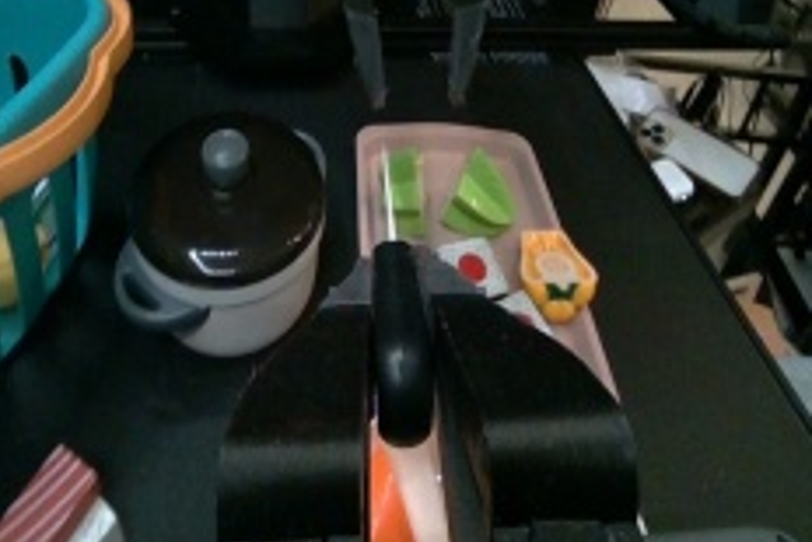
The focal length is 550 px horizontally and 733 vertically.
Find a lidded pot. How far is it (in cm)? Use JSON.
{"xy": [229, 239], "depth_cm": 27.0}
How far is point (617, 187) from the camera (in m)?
0.43
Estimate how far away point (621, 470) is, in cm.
7.1
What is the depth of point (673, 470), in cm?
29.2
